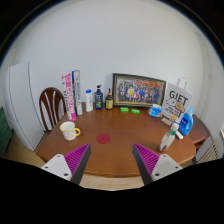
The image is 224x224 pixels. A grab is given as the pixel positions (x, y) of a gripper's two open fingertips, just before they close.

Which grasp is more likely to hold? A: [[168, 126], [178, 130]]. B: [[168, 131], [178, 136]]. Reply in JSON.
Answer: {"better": "A", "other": "misses"}

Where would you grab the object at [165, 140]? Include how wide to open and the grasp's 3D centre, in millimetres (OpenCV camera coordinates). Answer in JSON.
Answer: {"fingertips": [[170, 125], [176, 134]], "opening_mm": 78, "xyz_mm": [318, 95, 370]}

